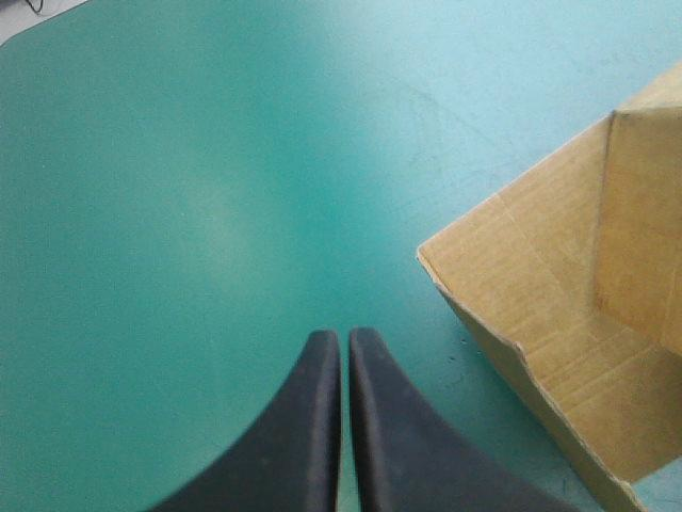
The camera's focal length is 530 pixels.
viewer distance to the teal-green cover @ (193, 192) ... 41.9 centimeters
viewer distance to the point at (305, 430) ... 7.7 centimeters
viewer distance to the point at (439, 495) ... 5.9 centimeters
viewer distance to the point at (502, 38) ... 38.8 centimeters
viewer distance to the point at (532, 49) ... 37.9 centimeters
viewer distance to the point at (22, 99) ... 50.3 centimeters
